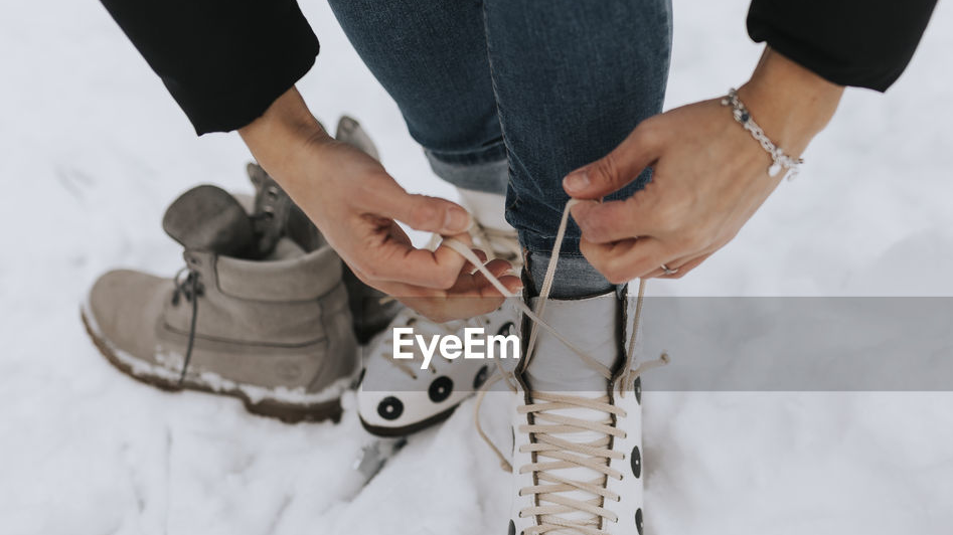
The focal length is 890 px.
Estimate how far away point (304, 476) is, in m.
0.72
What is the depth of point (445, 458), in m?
0.71
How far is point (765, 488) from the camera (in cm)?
63.6
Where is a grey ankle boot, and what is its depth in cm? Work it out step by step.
Pixel: (244, 305)
Edges: (82, 318), (390, 308)
Span in pixels = sqrt((390 - 82)^2 + (318 - 308)^2) = 308 px
Real span ≈ 26.7 cm
Distance = focal length * real span / span in pixels = 890 * 26.7 / 308 = 77.2 cm
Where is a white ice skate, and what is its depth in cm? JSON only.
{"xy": [575, 466], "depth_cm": 60.6}
